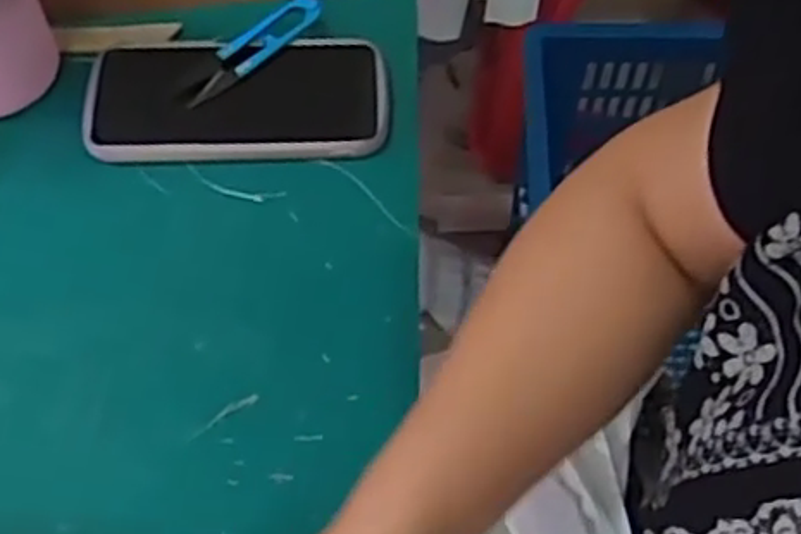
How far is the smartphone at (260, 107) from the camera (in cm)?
60.6
